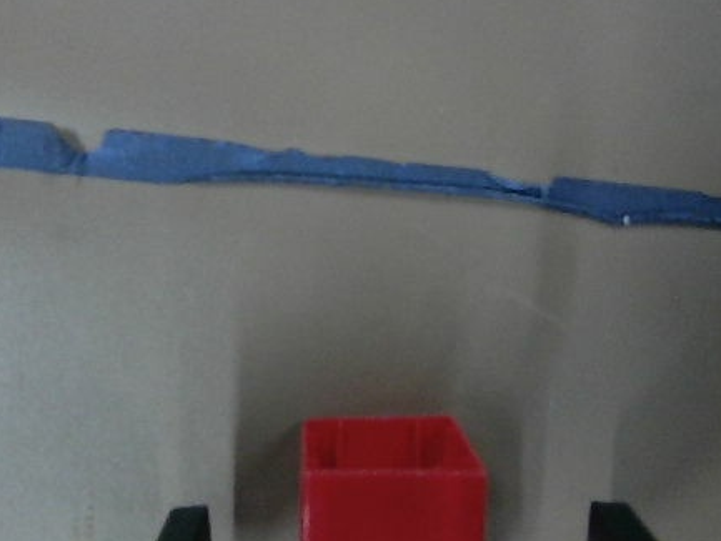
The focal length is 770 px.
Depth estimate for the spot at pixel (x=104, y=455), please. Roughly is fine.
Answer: 16 cm
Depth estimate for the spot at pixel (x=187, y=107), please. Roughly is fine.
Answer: 15 cm
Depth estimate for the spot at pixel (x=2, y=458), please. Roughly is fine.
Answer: 16 cm
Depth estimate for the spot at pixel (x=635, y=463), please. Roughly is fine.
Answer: 17 cm
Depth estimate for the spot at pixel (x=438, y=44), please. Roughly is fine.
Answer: 16 cm
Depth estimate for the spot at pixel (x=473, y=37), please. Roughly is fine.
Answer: 16 cm
